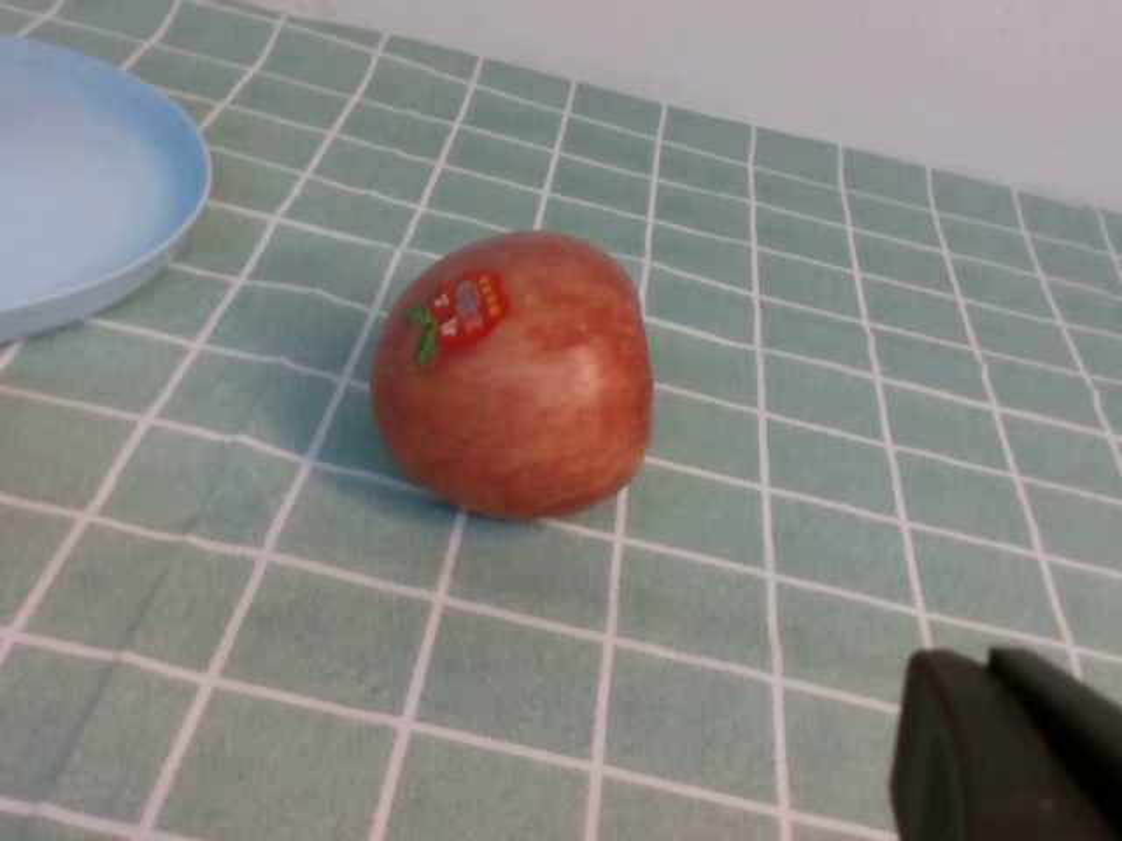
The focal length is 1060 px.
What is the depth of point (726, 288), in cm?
46.7
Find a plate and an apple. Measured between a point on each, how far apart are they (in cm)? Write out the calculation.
Plate: pixel (102, 158), depth ≈ 42.0 cm
Apple: pixel (512, 381), depth ≈ 28.9 cm
Offset in the image plane ≈ 19.0 cm
Depth offset = 42.0 − 28.9 = 13.1 cm
Straight-line distance = √(offset in the image plane² + depth offset²) = √(19.0² + 13.1²) = 23.1 cm
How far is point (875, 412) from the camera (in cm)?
42.6
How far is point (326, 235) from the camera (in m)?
0.42
